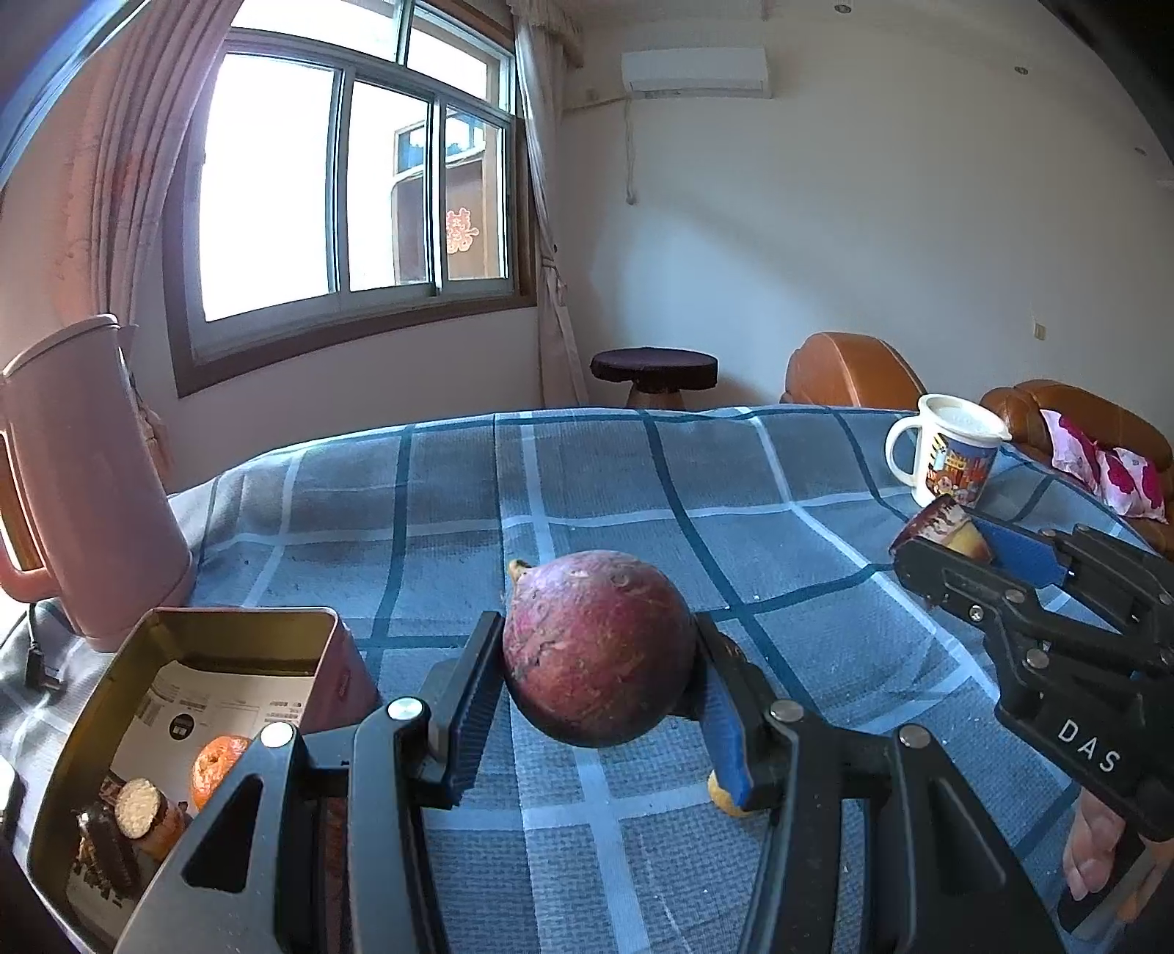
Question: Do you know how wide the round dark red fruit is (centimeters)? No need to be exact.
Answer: 4 cm

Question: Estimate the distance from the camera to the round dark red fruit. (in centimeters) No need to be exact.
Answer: 9 cm

